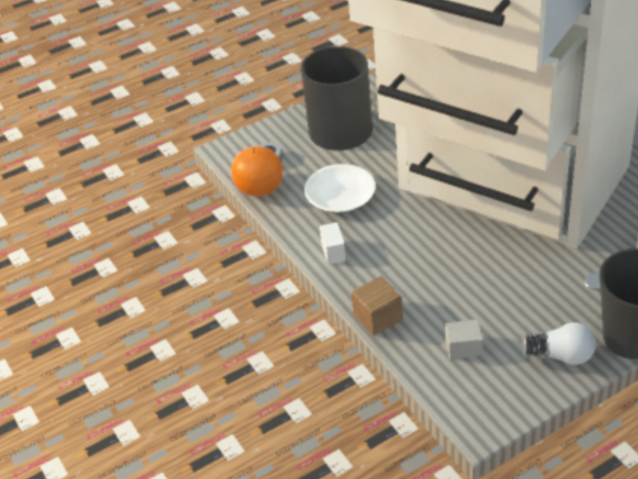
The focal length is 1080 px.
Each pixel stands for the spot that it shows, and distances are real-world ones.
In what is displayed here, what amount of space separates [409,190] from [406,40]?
29.1 cm

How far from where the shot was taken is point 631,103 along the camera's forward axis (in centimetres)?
126.9

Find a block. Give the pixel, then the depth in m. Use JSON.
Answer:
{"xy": [464, 338], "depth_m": 1.150}

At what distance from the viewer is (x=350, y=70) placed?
1447mm

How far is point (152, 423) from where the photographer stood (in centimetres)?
226.2

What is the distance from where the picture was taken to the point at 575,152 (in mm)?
1210

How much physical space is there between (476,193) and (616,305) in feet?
0.748

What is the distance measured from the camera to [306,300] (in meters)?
2.474

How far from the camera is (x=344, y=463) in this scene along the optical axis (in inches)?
84.44

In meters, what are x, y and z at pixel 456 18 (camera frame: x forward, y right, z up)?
(1.008, 0.129, 0.206)

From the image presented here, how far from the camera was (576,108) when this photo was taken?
115.7cm

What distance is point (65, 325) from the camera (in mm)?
2488

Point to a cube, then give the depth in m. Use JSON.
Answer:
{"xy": [378, 305], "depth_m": 1.178}

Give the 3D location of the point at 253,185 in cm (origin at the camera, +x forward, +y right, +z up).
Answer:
(135.1, -8.1, 6.7)
